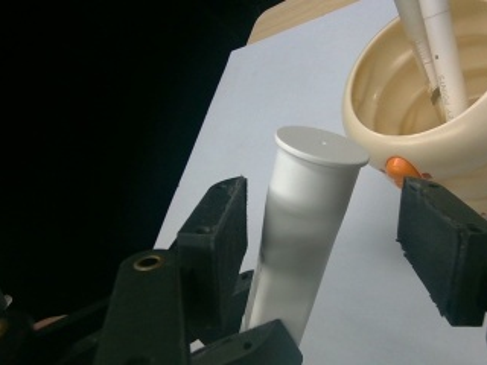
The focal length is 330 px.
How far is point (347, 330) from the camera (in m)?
0.237
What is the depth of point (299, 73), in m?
0.400
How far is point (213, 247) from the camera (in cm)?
7.0
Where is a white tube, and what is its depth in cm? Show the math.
Location: (446, 55)
Endpoints: (432, 60), (457, 54)
Apparent size = √((457 − 432)² + (60 − 54)²) = 26 px
Real size ≈ 1.2 cm
Distance = focal length × real size ÷ apparent size = 330 × 1.2 ÷ 26 = 15.2 cm
